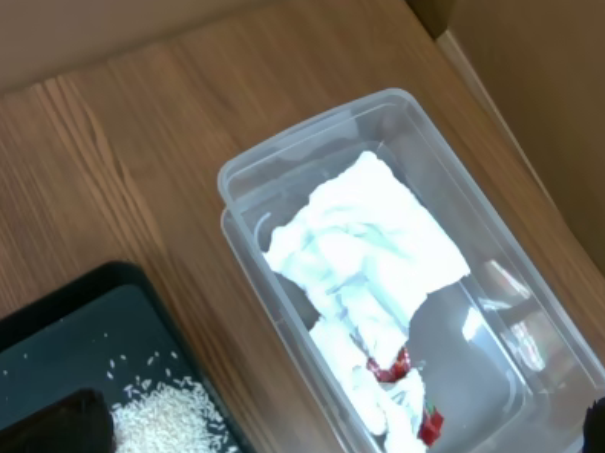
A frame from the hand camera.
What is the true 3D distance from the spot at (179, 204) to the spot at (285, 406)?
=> Approximately 20.6 centimetres.
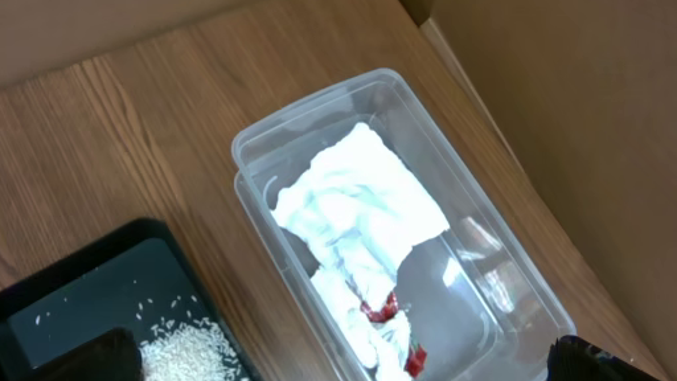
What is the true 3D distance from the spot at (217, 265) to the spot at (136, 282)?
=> Approximately 7.6 centimetres.
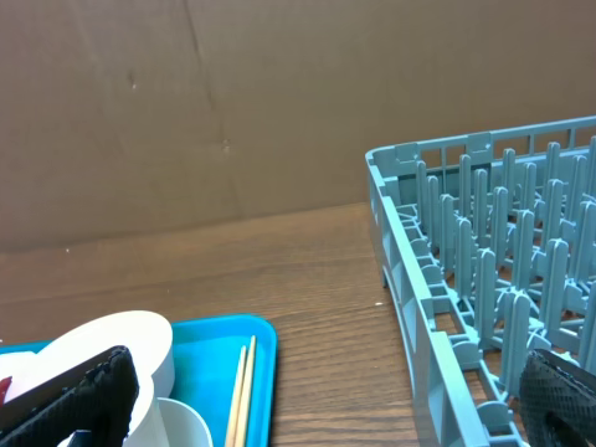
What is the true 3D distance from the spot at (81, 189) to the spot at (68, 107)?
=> Approximately 12.5 centimetres.
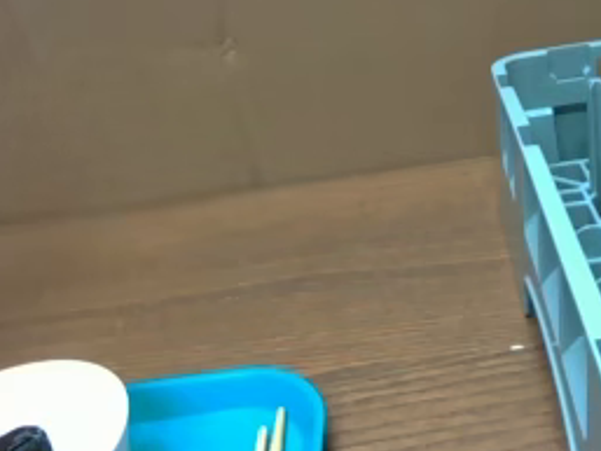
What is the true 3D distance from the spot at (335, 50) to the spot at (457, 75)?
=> Approximately 9.8 centimetres.
